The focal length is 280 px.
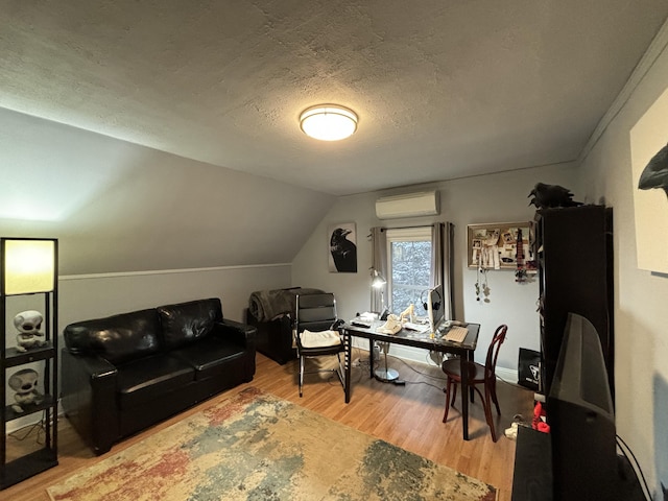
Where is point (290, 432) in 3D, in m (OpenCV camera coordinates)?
(-0.37, 1.56, 2.38)

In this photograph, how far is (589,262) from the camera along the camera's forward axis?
164 cm

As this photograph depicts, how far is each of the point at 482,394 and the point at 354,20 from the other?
11.1 ft

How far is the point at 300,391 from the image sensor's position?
3033 millimetres

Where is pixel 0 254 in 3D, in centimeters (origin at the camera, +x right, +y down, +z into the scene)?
(-218, 2, 182)

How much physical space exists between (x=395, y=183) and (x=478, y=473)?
2.98m

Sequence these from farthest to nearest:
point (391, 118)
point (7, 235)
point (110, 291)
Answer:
point (110, 291) > point (7, 235) > point (391, 118)

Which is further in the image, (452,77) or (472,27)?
(452,77)

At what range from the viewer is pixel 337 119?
5.60ft

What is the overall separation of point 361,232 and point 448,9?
3358 millimetres

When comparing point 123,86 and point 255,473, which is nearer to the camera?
point 123,86

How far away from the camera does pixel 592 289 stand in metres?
1.63

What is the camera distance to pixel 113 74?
1.36m

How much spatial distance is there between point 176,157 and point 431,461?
3.24 m

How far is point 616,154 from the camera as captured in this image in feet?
5.54

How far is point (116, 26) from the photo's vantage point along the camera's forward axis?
1.06 meters

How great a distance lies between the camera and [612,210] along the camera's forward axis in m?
1.71

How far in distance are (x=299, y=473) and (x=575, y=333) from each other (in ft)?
6.29

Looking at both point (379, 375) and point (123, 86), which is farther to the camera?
point (379, 375)

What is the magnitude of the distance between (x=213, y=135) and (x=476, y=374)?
2942mm

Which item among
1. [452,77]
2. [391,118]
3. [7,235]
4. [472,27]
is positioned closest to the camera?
[472,27]

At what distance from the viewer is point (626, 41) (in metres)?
1.17

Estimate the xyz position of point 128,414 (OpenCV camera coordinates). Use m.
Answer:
(-1.69, 1.36, 2.30)
